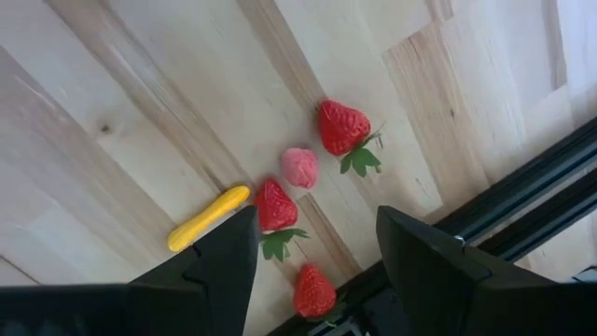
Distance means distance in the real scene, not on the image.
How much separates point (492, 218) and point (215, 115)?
0.234 metres

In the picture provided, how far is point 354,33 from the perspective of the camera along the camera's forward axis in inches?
7.45

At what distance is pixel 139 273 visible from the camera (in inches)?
8.40

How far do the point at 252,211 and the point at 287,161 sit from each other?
4.17 inches

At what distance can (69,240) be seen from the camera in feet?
0.633

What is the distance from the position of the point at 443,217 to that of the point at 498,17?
157 millimetres

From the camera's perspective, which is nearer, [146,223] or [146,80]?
[146,80]

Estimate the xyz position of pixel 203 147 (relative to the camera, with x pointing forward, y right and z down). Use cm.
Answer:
(19.3, -5.9, -1.2)

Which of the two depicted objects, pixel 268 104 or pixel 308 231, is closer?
pixel 268 104

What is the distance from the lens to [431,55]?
20.6 centimetres

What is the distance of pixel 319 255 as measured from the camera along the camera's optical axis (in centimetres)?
24.5

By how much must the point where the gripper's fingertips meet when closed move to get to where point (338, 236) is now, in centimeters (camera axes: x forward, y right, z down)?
(13.4, 2.2, 3.7)

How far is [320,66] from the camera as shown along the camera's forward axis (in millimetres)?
192

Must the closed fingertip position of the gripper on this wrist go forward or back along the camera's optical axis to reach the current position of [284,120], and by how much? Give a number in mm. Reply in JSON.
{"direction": "forward", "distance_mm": 90}

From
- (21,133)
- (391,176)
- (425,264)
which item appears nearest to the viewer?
(425,264)

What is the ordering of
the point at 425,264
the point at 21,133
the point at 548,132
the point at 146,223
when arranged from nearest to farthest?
the point at 425,264 < the point at 21,133 < the point at 146,223 < the point at 548,132

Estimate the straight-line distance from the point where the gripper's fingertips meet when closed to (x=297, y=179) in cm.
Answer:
9.5

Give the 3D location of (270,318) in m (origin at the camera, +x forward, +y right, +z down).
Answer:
(0.257, -0.023, 0.128)

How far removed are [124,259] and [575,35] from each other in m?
0.366

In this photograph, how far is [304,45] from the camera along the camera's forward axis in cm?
18.5

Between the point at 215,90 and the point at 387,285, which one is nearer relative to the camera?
the point at 215,90

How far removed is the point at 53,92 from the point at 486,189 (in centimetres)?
31.8

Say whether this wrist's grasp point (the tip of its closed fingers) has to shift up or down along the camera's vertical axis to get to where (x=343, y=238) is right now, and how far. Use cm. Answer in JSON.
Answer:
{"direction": "down", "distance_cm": 3.9}

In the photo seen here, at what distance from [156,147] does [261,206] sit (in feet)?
0.246

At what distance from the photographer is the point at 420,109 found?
8.63 inches

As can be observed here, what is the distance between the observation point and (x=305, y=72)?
191 millimetres

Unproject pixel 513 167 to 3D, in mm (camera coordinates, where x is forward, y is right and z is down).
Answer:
(260, 187, 0)
